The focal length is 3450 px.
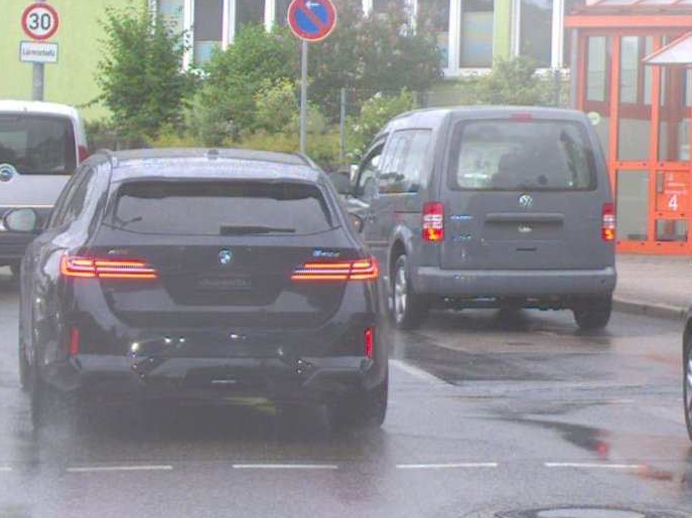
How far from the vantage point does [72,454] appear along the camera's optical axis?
16.9 m

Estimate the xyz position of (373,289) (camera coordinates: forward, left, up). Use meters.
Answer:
(17.40, -0.14, -0.15)

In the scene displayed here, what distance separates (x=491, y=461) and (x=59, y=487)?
2.26 m

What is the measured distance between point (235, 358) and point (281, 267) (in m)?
0.51

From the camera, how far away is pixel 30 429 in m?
17.2

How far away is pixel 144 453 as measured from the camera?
17.1 meters

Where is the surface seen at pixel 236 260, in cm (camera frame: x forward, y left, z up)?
(1737, 55, 0)

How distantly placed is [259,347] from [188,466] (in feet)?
2.30

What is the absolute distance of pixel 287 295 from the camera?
56.9ft

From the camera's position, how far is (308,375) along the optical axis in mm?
17368

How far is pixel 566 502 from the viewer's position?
48.5 feet

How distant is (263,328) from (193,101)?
130ft

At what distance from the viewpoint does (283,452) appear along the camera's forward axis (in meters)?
17.3

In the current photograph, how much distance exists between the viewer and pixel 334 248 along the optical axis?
1744 cm

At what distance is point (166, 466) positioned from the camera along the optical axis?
56.3ft

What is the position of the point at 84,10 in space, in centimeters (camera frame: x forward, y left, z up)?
(5318, 403, 380)

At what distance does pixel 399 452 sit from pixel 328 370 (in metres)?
0.54
